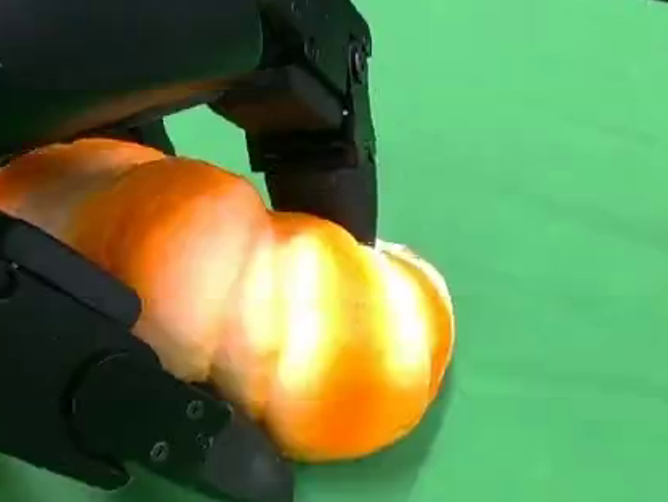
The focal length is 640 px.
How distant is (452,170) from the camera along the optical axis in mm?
250

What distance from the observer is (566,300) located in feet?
0.644

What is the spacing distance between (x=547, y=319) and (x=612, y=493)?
0.178 ft

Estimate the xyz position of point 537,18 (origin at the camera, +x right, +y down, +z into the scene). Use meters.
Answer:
(0.123, -0.142, 0.395)

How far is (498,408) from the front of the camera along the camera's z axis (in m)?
0.163

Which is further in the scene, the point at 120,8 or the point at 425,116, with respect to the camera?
the point at 425,116

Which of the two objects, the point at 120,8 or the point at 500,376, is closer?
the point at 120,8

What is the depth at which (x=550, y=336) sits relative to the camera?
185 millimetres

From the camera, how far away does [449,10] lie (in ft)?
1.313

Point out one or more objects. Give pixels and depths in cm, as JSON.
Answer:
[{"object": "bread", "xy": [282, 324], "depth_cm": 11.8}]

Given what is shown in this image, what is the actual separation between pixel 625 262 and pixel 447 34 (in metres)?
0.202

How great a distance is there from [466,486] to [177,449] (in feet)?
0.251

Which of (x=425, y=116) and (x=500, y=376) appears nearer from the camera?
(x=500, y=376)

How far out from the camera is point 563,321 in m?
0.189

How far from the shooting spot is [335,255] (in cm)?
12.7

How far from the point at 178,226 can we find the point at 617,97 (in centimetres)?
26.9

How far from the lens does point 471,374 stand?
17.1 centimetres

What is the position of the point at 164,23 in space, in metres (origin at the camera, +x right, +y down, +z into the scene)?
(-0.021, -0.028, 0.075)
